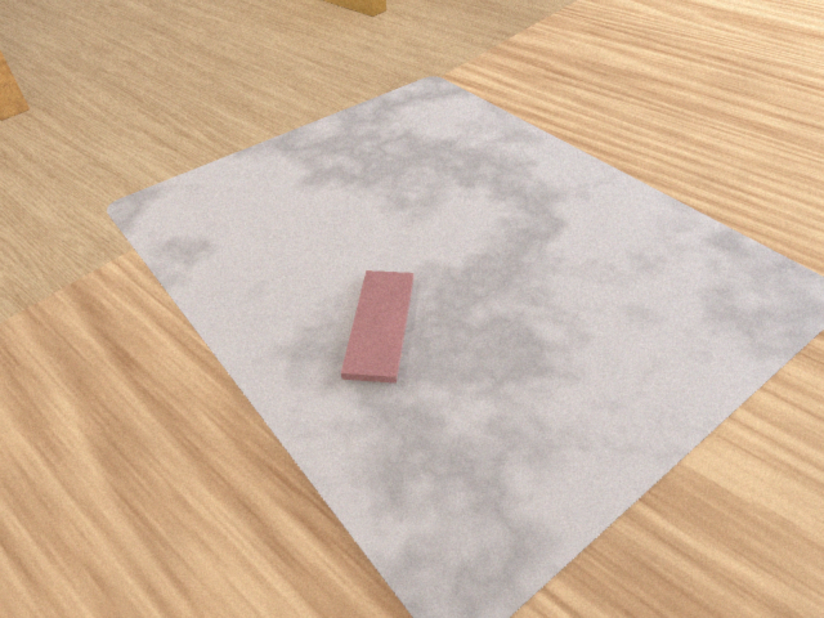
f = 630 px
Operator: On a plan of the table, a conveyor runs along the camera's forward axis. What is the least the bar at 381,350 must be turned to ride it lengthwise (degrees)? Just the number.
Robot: 9
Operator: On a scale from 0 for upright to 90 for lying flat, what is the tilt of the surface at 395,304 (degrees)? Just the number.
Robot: 90
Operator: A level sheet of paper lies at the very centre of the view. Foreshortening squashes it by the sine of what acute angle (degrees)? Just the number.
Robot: 45
